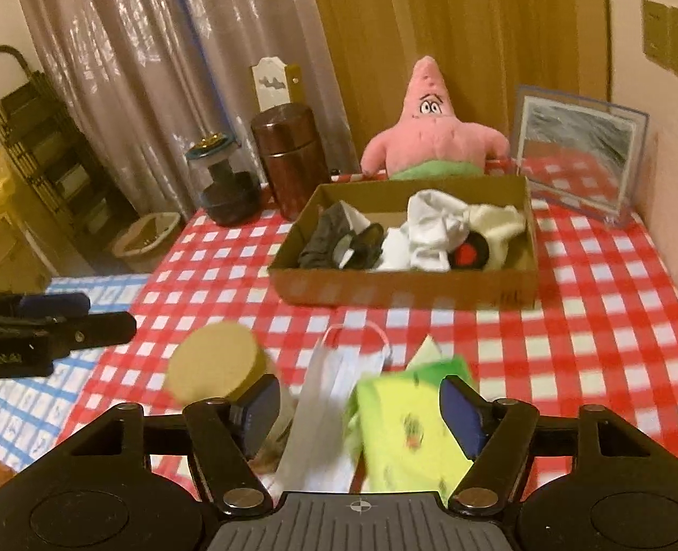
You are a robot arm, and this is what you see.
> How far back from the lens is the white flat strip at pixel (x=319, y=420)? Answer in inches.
15.2
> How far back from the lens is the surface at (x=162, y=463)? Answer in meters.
0.399
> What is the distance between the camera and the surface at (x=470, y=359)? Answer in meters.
0.407
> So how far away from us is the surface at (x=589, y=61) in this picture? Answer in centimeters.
51.6
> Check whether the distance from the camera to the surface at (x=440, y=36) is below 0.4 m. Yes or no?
no
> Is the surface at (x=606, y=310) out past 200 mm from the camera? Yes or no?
yes
